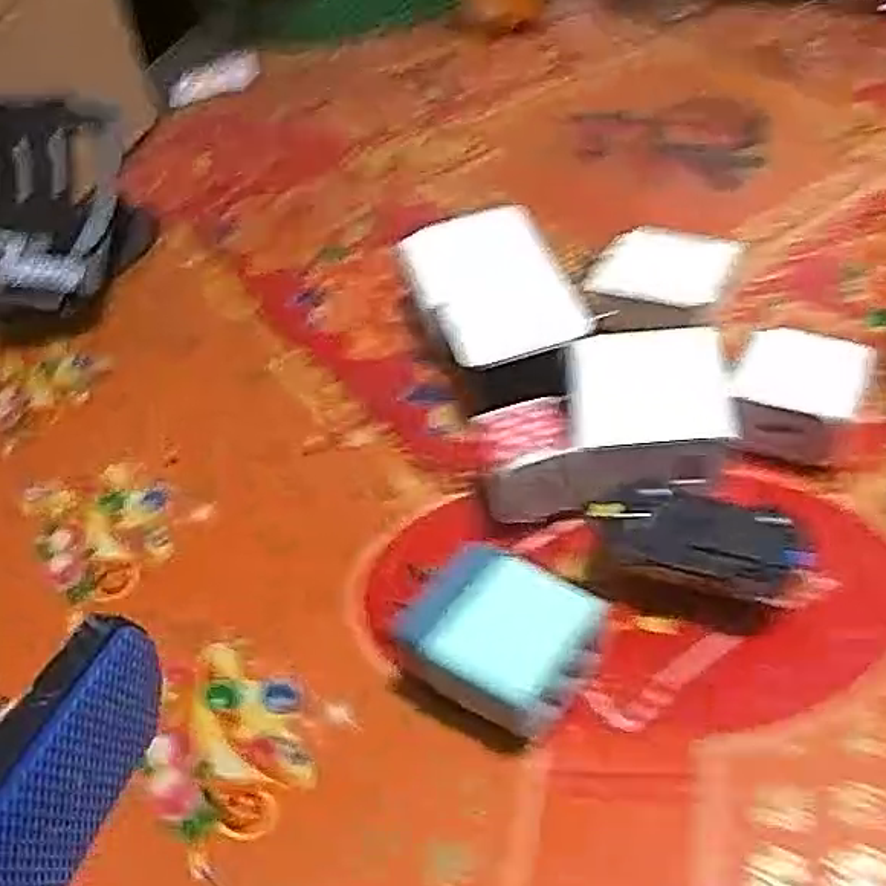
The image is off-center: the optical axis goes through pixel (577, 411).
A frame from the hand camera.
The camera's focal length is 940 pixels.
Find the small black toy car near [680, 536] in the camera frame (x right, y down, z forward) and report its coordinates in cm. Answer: (3.7, 5.5, 27.7)
